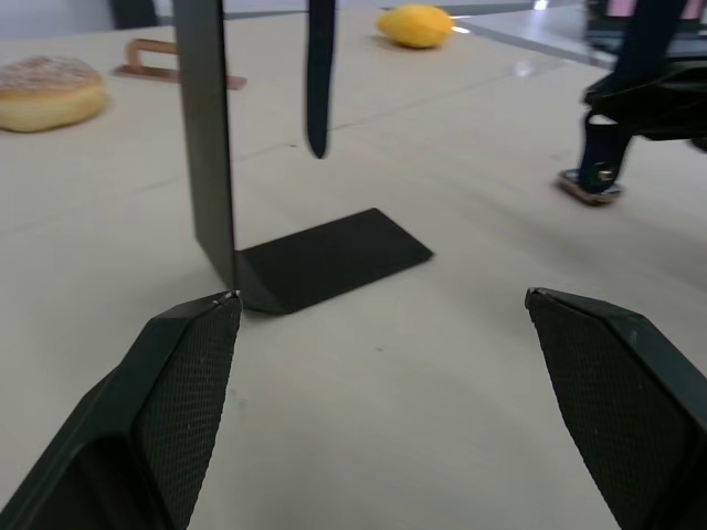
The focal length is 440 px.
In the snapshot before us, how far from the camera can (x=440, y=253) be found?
240mm

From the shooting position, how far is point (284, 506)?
0.373 ft

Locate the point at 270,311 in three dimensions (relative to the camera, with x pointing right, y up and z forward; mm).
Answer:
(-34, -21, 197)

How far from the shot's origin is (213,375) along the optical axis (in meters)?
0.082

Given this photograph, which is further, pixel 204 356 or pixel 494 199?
pixel 494 199

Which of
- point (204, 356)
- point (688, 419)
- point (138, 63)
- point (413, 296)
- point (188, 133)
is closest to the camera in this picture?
point (688, 419)

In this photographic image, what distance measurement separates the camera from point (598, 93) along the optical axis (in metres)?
0.170

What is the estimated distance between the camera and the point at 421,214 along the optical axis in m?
0.269

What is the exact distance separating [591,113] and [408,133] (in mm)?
196

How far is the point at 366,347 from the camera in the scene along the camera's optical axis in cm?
18.7

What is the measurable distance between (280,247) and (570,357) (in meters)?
0.172

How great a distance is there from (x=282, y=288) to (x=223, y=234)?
51 mm

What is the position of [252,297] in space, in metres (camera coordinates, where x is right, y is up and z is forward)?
(-0.043, -0.015, 0.200)

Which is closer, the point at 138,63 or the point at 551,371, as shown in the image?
the point at 551,371

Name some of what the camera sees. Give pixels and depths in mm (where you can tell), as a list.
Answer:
- strap (319,78): 158 mm
- stand (215,165)

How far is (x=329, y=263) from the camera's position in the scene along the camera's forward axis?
0.740ft

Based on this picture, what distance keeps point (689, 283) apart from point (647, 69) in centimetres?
13.3

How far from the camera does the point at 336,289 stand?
211 millimetres
